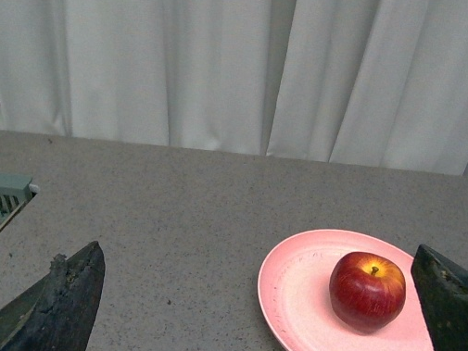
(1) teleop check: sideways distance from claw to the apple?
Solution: Right: 5.4 inches.
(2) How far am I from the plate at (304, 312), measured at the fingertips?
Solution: 14.1 inches.
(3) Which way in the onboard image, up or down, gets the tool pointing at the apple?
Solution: Down.
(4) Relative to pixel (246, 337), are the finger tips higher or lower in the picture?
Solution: Higher.
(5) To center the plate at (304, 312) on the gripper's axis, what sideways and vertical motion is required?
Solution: Right: 3.4 inches, down: 10.6 inches.
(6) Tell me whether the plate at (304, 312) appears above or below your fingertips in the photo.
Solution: Below.
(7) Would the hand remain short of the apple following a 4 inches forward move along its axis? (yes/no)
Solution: Yes.
